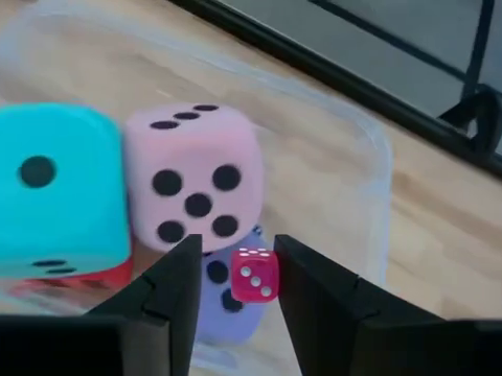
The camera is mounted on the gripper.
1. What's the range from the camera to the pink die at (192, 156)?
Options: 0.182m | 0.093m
0.182m
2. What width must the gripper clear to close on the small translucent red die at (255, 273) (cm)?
1.3cm
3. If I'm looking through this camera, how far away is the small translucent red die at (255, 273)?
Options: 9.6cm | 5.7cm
9.6cm
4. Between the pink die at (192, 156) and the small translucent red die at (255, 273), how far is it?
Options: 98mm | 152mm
98mm
